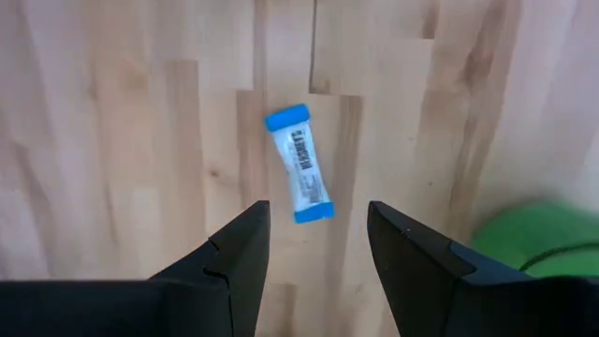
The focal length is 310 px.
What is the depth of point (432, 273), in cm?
6.8
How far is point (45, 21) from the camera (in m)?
0.235
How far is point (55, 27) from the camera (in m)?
0.235
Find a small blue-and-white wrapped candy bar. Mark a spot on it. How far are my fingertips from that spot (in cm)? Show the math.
Where the fingertips would meet: at (326, 218), depth ≈ 10.9 cm
Small blue-and-white wrapped candy bar: at (299, 164), depth ≈ 24.0 cm
Forward = object depth − fingertip depth = 24.0 − 10.9 = 13.1 cm
Right of the fingertips ≈ -0.8 cm
Down from the fingertips ≈ -2.1 cm
Total distance = √(forward² + right² + down²) = √(13.1² + (-0.8)² + (-2.1)²) = 13.3 cm
